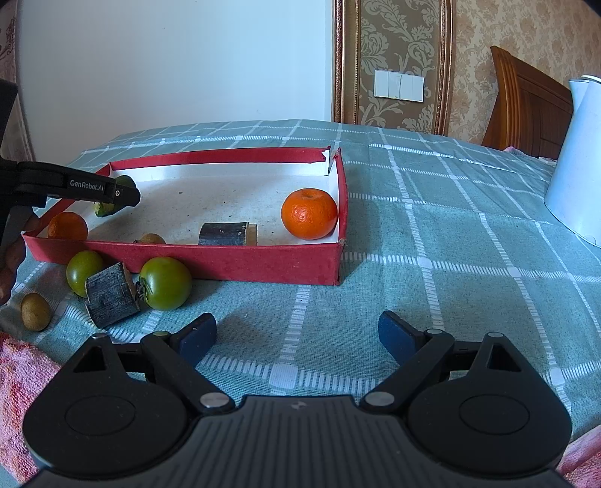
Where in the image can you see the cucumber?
[107,208]

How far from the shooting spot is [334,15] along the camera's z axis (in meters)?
0.589

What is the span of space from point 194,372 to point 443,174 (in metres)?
0.406

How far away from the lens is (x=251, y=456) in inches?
1.57

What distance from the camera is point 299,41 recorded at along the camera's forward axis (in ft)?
2.304

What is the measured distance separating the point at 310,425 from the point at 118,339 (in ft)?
0.502

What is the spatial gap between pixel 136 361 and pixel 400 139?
0.556 metres

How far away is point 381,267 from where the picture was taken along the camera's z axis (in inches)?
7.94

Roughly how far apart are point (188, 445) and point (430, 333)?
8.6 centimetres

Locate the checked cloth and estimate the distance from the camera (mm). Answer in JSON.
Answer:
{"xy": [450, 225], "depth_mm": 250}

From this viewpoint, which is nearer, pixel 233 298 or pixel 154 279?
pixel 154 279

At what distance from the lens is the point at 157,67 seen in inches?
27.16

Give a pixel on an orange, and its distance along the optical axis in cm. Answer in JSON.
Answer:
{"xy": [309, 214], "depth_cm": 21.0}

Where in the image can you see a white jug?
(574,161)

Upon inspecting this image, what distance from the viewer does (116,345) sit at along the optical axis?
0.079 meters

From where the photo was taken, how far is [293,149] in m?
0.317

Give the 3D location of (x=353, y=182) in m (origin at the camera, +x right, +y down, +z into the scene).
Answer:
(0.065, -0.080, 0.322)

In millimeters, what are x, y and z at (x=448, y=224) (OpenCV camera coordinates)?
(150, -26, 252)

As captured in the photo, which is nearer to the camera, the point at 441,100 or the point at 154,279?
the point at 154,279

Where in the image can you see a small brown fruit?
(35,312)

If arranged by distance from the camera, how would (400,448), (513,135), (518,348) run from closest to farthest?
(400,448), (518,348), (513,135)

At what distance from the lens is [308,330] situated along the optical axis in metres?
0.158
